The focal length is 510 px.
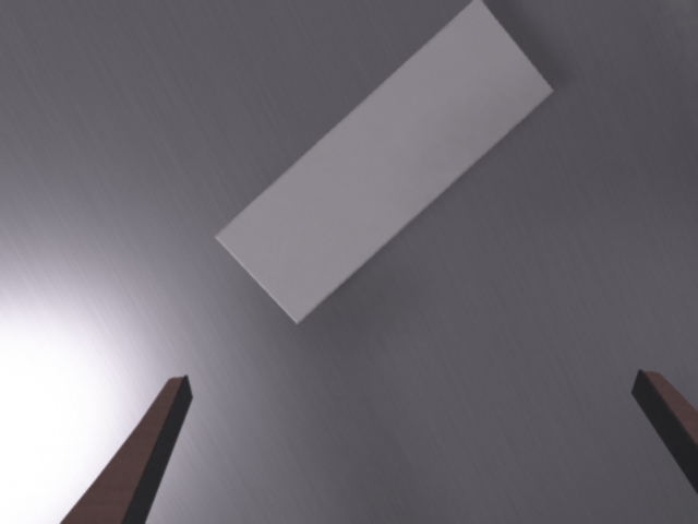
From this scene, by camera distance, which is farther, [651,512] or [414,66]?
[651,512]

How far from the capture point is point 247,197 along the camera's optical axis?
0.718 feet

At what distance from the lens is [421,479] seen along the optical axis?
0.237 meters

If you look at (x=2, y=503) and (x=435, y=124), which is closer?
(x=435, y=124)

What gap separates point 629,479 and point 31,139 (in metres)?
0.310

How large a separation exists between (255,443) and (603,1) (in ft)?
0.815

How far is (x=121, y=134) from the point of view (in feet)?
0.698

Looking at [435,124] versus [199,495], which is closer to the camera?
[435,124]

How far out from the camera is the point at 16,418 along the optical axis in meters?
0.221

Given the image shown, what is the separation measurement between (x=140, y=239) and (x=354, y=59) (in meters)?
0.120

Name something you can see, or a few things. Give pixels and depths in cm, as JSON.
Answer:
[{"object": "block", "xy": [385, 162], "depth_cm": 19.8}]

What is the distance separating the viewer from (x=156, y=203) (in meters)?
0.216

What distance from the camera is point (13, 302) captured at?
8.50 inches

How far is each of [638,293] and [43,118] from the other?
272 mm

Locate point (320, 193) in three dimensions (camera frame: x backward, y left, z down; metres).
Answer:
(-0.197, 0.011, -0.026)

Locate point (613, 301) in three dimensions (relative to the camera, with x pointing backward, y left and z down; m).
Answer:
(-0.236, -0.122, 0.018)

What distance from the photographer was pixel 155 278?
0.720ft

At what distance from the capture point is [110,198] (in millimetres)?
215
